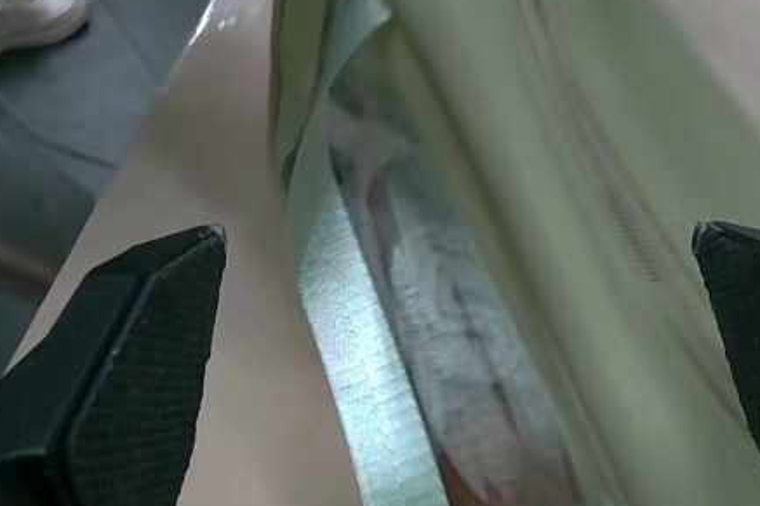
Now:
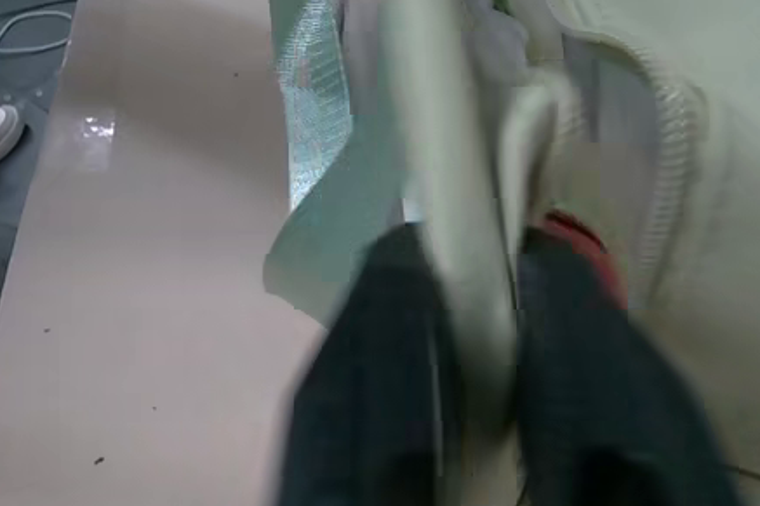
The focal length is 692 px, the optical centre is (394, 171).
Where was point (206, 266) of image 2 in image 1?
[242, 361]
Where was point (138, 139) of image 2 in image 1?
[219, 197]
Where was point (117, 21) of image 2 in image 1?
[237, 58]
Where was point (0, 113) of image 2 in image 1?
[69, 1]
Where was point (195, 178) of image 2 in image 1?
[260, 261]
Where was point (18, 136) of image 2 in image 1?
[76, 28]
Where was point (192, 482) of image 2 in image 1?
out of view
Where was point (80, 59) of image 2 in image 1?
[191, 87]
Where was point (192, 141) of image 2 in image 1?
[268, 219]
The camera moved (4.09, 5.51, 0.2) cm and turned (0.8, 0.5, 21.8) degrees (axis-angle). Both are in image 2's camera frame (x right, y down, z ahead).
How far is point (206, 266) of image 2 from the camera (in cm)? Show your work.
Match in image 1: (242, 361)
Lens distortion: small
With the camera's turn undone = (242, 361) rotated by (-0.8, -0.5, -21.8) degrees = (319, 416)
Shift in y = 416 - 266 = 150 px
Pixels from centre = 416 - 171 = 245 px
Depth = (focal length * move down - pixels from centre * move ahead) / shift = (692 * 5.51 - 245 * 0.2) / 150 = (3812.92 - 49) / 150 = 3763.92 / 150 = 25.1 cm
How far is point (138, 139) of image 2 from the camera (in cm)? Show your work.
Match in image 1: (219, 197)
Lens distortion: small
With the camera's turn undone = (219, 197) rotated by (-0.8, -0.5, -21.8) degrees = (237, 271)
Shift in y = 271 - 139 = 132 px
Pixels from centre = 271 - 171 = 100 px
Depth = (focal length * move down - pixels from centre * move ahead) / shift = (692 * 5.51 - 100 * 0.2) / 132 = (3812.92 - 20) / 132 = 3792.92 / 132 = 28.7 cm
